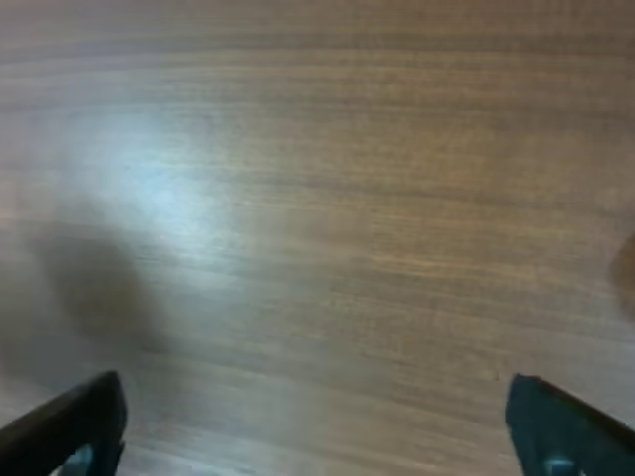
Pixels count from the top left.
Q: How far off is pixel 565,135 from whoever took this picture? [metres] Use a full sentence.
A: Along the camera's viewing axis, pixel 565,135 is 0.265m out.
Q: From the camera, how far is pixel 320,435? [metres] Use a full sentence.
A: In this image, the depth of pixel 320,435 is roughly 0.284m.
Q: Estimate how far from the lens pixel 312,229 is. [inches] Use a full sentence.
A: The z-distance from the camera to pixel 312,229 is 11.7in.
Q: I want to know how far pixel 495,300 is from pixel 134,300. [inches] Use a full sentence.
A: The actual distance between pixel 495,300 and pixel 134,300 is close to 10.1in.
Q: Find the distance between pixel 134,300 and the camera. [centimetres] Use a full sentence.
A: Pixel 134,300 sits 32.6cm from the camera.
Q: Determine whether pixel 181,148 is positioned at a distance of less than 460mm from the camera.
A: yes
